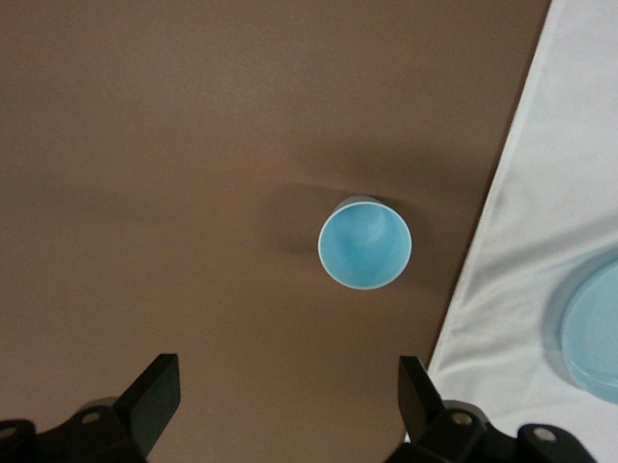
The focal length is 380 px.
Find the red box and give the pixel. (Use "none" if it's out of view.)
none
Any blue cup in view?
yes
the depth at the spot at (153, 180) (centimetres)? Round it.
Close to 39 cm.
